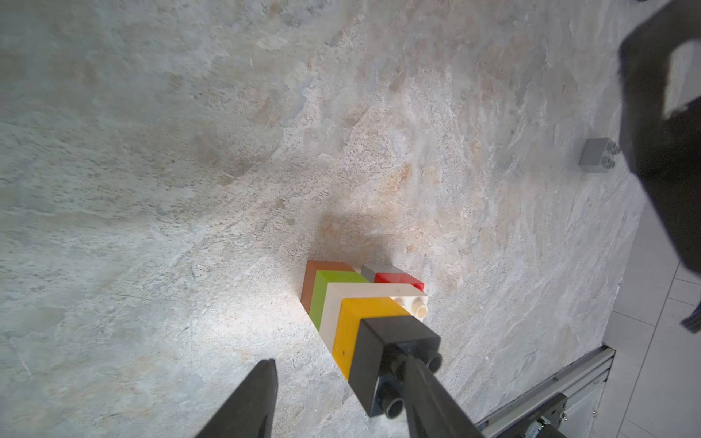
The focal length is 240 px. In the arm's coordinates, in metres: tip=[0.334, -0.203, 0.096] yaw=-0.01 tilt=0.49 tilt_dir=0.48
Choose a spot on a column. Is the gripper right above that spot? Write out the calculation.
Column: at (364, 314)
Going straight down, the gripper lands at: (288, 281)
Error right in the image ≈ 0.018 m
Error up in the image ≈ 0.009 m (measured parallel to the ground, though from here the point appears below the landing spot)
Image right, in the arm's axes = (cos(yaw), sin(yaw)) = (cos(-0.01), sin(-0.01)) = (1.000, -0.010)
Image up, in the arm's axes = (-sin(yaw), cos(yaw)) = (0.010, 1.000)
Move = error right · image right + error up · image up = 0.018 · (1.000, -0.010) + 0.009 · (0.010, 1.000) = (0.018, 0.009) m
Target = tip + move = (0.334, -0.203) + (0.018, 0.009) = (0.352, -0.194) m
Length of the move = √(0.018² + 0.009²) = 0.02012 m
Lined up (within 0.02 m)? 0.02012 ≥ 0.02, so no
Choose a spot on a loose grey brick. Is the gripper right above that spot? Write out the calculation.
Loose grey brick: at (597, 156)
Going straight down, the gripper lands at: (288, 281)
Error right in the image ≈ 0.361 m
Error up in the image ≈ 0.080 m
Image right, in the arm's axes = (cos(yaw), sin(yaw)) = (cos(-0.01), sin(-0.01)) = (1.000, -0.010)
Image up, in the arm's axes = (-sin(yaw), cos(yaw)) = (0.010, 1.000)
Move = error right · image right + error up · image up = 0.361 · (1.000, -0.010) + 0.080 · (0.010, 1.000) = (0.362, 0.076) m
Target = tip + move = (0.334, -0.203) + (0.362, 0.076) = (0.696, -0.127) m
Length of the move = √(0.362² + 0.076²) = 0.370 m
Lined up (within 0.02 m)? 0.370 ≥ 0.02, so no
